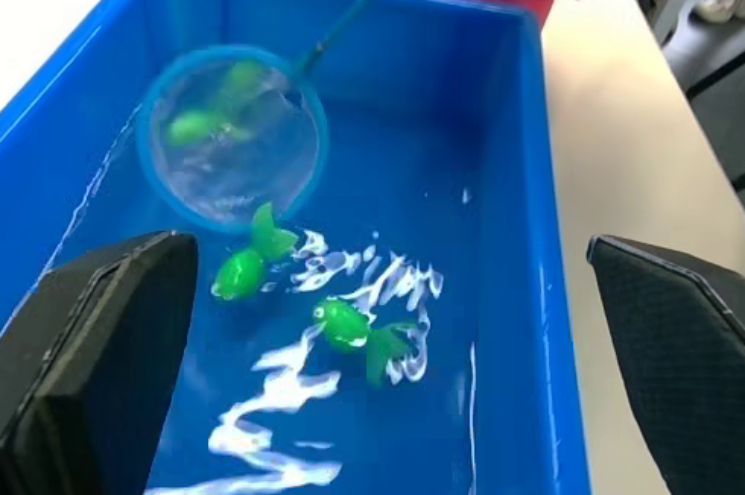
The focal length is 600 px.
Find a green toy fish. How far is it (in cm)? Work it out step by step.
Position in the image: (237, 280)
Endpoints: (230, 299), (276, 227)
Span in the image = sqrt((276 - 230)^2 + (299 - 227)^2) = 85 px
Actual span ≈ 3.1 cm
Distance = focal length * actual span / span in the image = 600 * 3.1 / 85 = 21.9 cm
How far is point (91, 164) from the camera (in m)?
0.233
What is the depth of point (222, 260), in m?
0.226
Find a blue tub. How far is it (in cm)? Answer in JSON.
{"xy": [475, 166], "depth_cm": 28.5}
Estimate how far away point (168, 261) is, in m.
0.080
